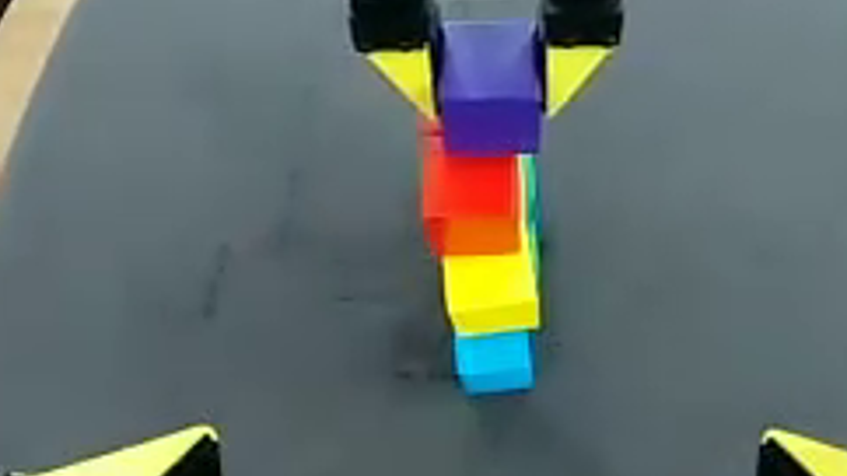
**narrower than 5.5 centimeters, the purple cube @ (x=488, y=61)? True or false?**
True.

